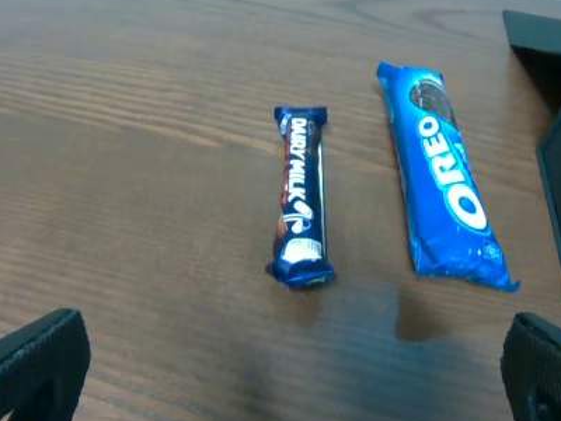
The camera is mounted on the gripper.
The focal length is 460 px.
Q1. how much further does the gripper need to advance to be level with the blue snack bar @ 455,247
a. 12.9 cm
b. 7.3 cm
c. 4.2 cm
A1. a

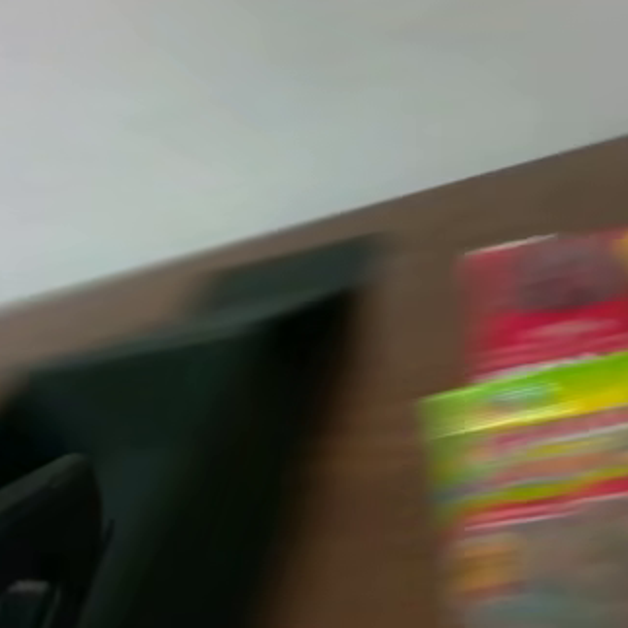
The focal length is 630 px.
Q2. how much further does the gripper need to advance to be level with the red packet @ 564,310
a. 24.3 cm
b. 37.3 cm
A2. a

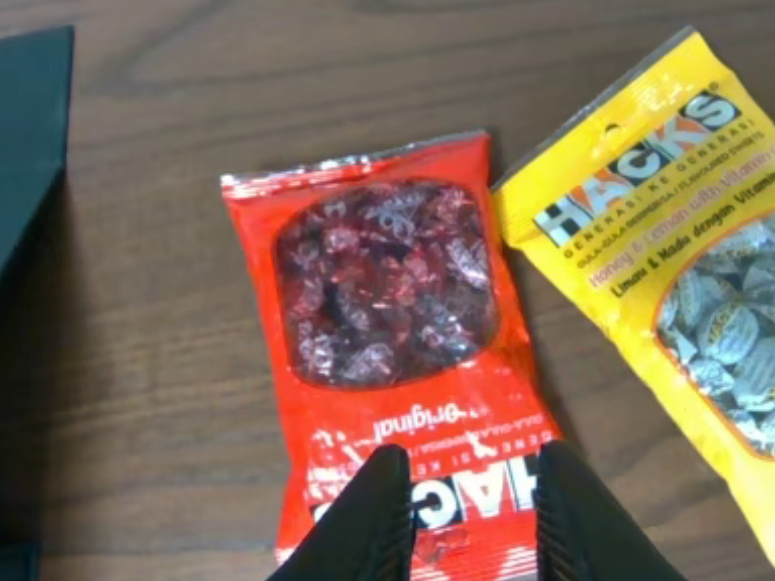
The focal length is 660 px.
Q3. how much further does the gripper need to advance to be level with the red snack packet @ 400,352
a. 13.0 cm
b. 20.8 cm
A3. a

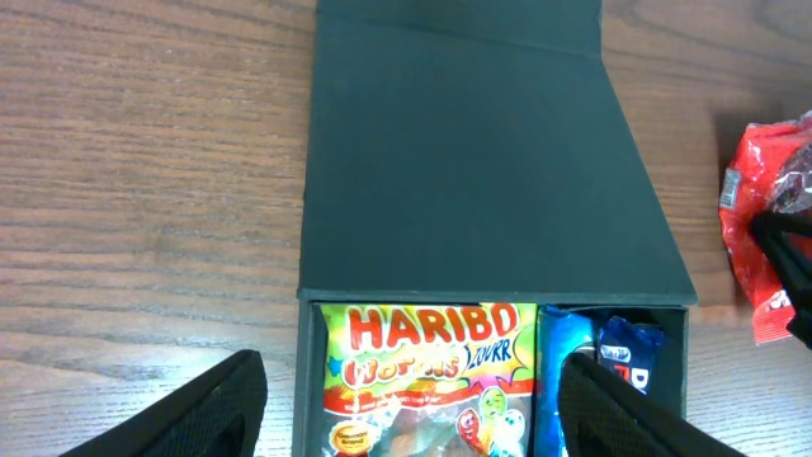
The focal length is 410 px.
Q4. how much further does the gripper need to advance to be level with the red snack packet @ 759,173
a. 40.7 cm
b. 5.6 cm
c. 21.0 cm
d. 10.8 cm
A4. c

